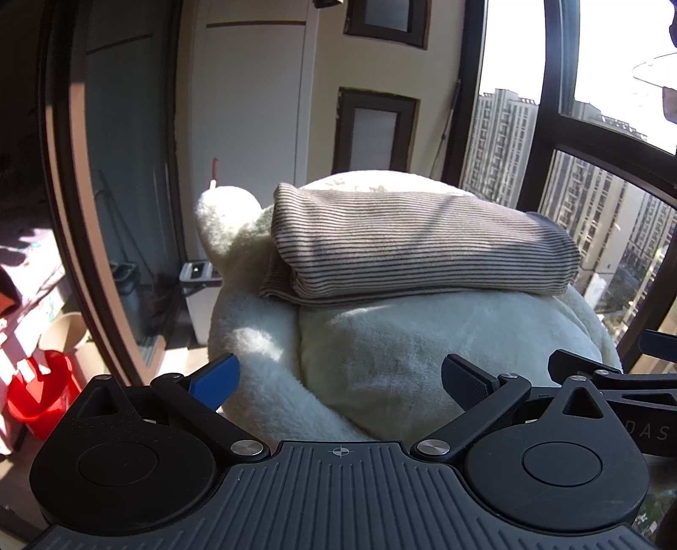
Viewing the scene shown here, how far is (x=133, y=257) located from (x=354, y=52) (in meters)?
1.558

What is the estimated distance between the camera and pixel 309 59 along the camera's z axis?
1.284 meters

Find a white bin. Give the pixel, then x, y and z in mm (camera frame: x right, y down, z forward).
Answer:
(199,292), at (-606, 62, 1288)

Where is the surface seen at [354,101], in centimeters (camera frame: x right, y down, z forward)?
(8.4, -91.8, 146.5)

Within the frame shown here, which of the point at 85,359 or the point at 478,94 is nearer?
the point at 85,359

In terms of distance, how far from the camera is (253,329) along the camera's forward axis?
23.8cm

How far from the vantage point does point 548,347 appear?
0.648 ft

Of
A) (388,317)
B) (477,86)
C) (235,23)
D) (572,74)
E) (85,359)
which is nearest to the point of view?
(388,317)

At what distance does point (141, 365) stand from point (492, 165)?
6.107 ft

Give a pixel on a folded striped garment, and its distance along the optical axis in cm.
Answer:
(415, 250), 24.5 cm

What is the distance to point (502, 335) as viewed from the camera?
0.665 ft

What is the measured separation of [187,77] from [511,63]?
1.598 metres

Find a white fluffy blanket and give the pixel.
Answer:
[402, 360]

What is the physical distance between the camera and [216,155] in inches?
57.93

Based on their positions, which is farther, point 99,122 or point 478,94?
point 478,94

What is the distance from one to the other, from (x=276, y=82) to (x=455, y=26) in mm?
1041

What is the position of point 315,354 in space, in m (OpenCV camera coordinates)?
(-0.017, 0.055, 0.225)

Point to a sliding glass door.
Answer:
[119,212]

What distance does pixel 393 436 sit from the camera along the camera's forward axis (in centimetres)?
16.6

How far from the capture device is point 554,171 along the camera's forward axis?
97.1 cm

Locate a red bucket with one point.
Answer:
(38, 394)

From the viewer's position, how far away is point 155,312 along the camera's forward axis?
153.0cm
